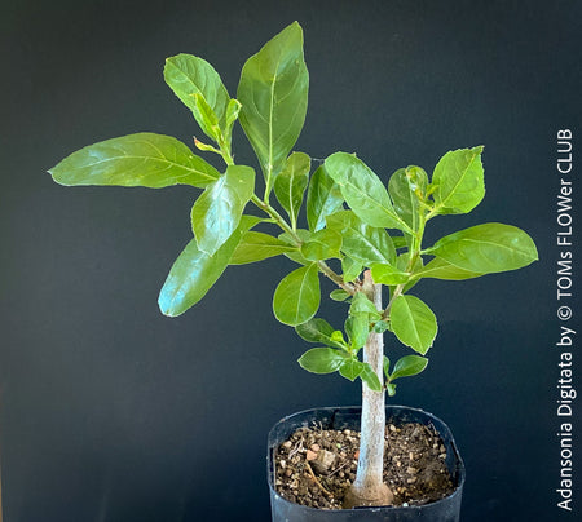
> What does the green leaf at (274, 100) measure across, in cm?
2.5 cm, roughly.
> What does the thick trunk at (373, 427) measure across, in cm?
0.9 cm, roughly.
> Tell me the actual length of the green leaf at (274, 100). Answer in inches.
I'd put the green leaf at (274, 100) at 2.4 in.
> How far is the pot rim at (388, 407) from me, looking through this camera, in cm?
About 46.4 cm.
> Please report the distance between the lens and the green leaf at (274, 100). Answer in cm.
Roughly 36.6 cm from the viewpoint.
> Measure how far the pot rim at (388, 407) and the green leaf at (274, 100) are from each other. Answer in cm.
Best guess: 16.7 cm.
